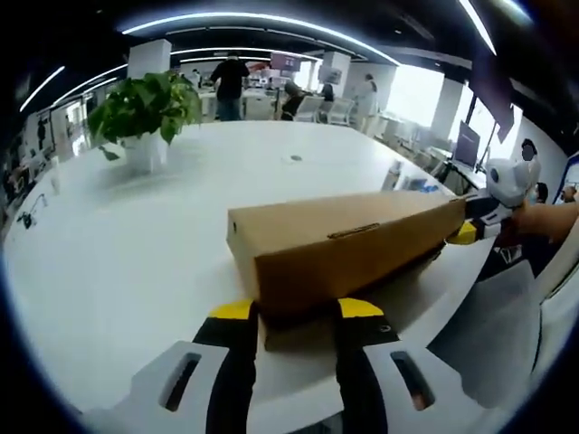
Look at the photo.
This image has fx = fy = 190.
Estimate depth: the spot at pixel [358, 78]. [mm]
About 4901 millimeters from the camera.
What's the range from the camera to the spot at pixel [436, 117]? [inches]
131.3 inches, roughly.
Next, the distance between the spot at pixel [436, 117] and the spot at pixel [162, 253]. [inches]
I get 213.8 inches.
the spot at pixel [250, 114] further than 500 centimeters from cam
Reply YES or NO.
NO
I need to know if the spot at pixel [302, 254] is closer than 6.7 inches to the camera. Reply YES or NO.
YES
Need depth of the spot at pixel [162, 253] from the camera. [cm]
Depth: 25.1 centimeters.
